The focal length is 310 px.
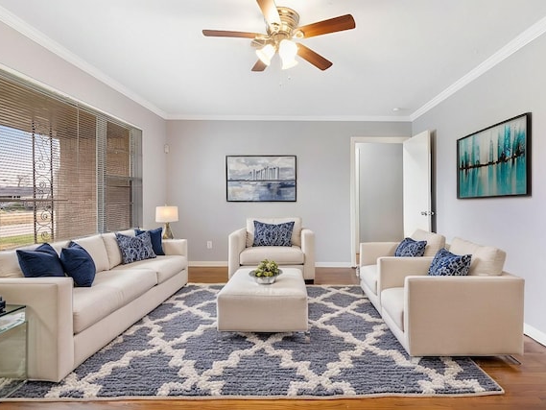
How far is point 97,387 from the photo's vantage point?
1862 millimetres

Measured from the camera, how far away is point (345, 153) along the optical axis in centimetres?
508

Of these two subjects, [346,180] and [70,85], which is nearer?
[70,85]

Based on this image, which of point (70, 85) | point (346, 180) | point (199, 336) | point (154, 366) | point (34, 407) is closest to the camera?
point (34, 407)

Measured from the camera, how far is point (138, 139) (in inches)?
174

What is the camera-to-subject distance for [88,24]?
2.45 metres

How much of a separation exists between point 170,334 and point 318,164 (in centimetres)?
348

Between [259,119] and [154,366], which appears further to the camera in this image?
[259,119]

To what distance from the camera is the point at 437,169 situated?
13.8 feet

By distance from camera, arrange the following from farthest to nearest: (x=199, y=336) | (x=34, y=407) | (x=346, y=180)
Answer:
(x=346, y=180) > (x=199, y=336) > (x=34, y=407)

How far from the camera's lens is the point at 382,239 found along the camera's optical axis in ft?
21.0

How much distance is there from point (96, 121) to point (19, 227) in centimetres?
151

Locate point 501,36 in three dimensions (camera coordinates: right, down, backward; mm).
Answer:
(1931, -1427, -2547)

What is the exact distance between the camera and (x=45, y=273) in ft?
7.32

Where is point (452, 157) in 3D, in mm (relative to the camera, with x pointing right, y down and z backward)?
(2244, -588, -3779)

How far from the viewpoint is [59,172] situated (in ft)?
9.92

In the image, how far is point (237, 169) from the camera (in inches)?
202

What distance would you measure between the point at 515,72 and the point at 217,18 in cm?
261

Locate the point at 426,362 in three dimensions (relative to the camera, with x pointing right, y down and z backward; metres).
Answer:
(1.05, 1.08, -2.07)

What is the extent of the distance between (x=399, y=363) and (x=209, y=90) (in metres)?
3.55

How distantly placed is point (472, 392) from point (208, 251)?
413 centimetres

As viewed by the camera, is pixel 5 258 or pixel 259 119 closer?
pixel 5 258

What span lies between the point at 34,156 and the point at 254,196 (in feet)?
9.88
